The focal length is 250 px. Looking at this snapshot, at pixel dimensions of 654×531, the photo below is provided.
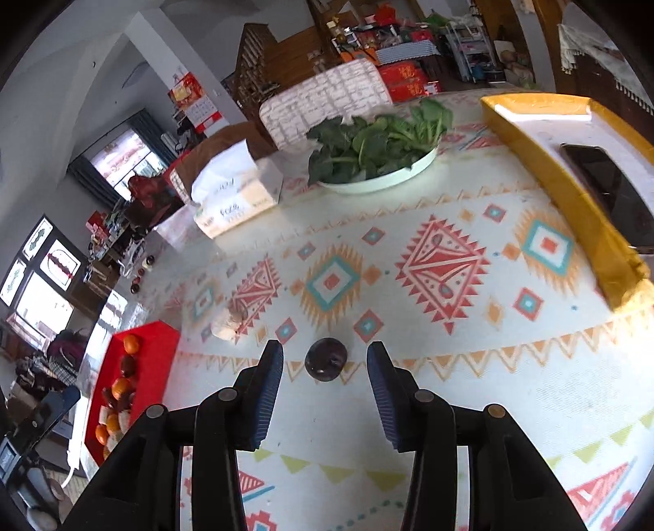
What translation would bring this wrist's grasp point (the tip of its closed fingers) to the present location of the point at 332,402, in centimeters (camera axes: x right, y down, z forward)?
(0.5, 4.1, 1.9)

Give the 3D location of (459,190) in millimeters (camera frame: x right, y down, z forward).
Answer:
(130, -88, 203)

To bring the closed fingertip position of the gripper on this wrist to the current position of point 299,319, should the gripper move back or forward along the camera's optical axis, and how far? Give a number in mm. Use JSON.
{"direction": "forward", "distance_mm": 75}

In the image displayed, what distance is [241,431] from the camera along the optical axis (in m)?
0.06

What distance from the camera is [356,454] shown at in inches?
4.76

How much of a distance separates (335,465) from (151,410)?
11.1cm

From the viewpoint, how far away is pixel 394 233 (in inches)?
8.28

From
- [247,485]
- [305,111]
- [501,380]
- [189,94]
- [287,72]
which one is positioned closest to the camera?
[501,380]

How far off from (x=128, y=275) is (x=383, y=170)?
839 mm

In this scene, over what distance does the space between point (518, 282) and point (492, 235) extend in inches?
1.84

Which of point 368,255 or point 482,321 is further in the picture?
point 368,255

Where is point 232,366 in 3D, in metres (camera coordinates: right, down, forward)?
(-0.082, 0.076, 0.207)

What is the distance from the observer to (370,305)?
179mm

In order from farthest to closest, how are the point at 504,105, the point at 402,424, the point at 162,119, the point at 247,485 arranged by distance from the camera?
the point at 162,119 → the point at 504,105 → the point at 247,485 → the point at 402,424

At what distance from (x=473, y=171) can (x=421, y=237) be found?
0.356 feet

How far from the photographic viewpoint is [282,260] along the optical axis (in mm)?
263

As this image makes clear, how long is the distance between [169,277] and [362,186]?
0.39m

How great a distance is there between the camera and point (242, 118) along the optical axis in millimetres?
2207

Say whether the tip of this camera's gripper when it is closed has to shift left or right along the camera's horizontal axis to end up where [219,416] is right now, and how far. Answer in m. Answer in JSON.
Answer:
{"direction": "left", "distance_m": 0.033}

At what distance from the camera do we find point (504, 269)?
0.462 feet

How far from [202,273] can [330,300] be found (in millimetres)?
239

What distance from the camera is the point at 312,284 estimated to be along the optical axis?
221 millimetres

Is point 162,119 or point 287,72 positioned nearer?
point 287,72

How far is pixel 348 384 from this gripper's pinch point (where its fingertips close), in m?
0.04

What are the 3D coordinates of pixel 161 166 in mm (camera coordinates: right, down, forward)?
(-4172, -2999, 4991)

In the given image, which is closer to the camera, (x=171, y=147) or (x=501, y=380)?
(x=501, y=380)

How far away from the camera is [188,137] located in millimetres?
2208
